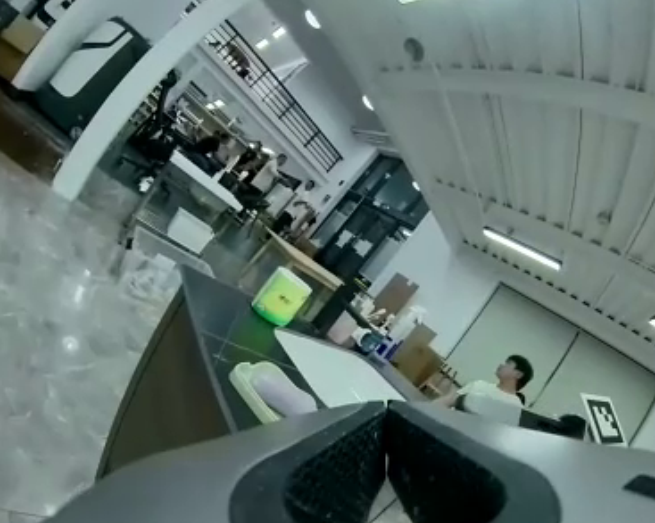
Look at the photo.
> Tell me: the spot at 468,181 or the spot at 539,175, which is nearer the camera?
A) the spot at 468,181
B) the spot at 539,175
B
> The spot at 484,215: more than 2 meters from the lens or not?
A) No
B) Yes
B
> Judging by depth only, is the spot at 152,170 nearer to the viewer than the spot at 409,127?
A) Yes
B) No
A
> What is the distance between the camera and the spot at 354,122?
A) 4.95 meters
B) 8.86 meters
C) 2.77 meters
A
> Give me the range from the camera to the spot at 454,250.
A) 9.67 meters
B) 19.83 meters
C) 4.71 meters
C
